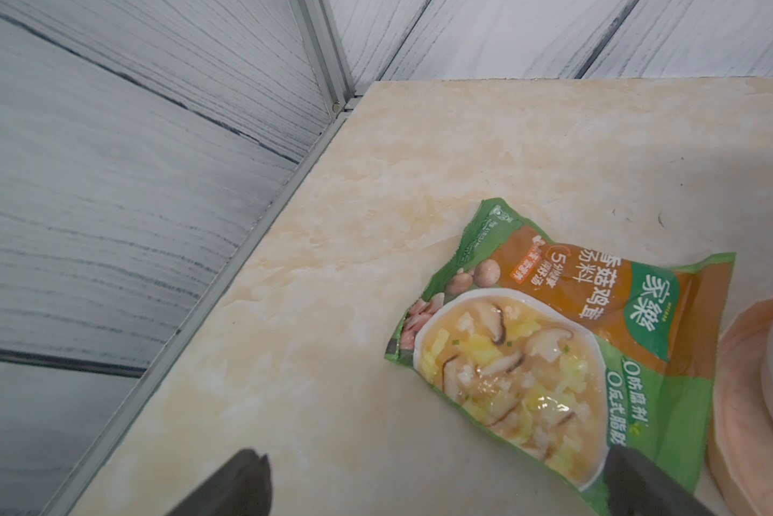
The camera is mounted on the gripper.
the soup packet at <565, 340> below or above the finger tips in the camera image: above
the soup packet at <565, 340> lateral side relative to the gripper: right
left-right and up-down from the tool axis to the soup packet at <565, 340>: right 6.9 cm, then down 2.7 cm
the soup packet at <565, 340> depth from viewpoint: 17.7 cm
